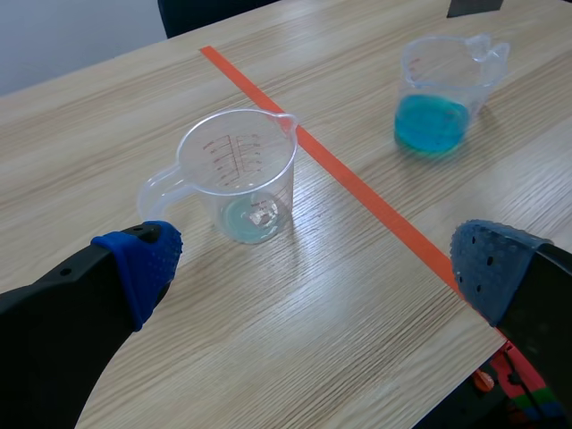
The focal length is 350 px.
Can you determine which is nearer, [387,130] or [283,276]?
[283,276]

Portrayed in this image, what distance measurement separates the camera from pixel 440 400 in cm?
23.2

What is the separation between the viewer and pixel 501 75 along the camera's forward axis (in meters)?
0.310

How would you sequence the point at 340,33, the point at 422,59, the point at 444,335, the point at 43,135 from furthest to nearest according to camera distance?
the point at 340,33
the point at 43,135
the point at 422,59
the point at 444,335

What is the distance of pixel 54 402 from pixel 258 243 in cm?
24.6

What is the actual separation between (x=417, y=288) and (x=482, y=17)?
1.606 ft

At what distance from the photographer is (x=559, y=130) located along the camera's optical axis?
37.8 cm

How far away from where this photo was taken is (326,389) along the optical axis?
9.55 inches

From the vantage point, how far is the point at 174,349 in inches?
10.40

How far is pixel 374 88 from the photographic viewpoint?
443 mm

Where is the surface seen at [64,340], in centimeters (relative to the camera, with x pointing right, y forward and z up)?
(-4.6, 7.1, -2.4)

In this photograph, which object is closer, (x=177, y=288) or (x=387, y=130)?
(x=177, y=288)

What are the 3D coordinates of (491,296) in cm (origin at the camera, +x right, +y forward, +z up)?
(5.4, 9.2, -2.0)

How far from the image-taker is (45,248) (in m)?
0.327

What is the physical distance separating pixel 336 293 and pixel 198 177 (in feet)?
0.483

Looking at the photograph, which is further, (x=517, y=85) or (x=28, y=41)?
(x=28, y=41)

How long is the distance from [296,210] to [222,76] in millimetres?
258

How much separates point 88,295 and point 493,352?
266 millimetres

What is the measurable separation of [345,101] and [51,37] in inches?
35.57

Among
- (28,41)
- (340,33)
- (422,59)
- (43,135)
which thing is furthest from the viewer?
(28,41)

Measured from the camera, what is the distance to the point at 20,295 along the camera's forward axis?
63 mm

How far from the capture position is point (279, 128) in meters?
0.287

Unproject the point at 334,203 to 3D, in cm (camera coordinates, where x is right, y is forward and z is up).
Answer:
(4.4, 33.6, 1.7)
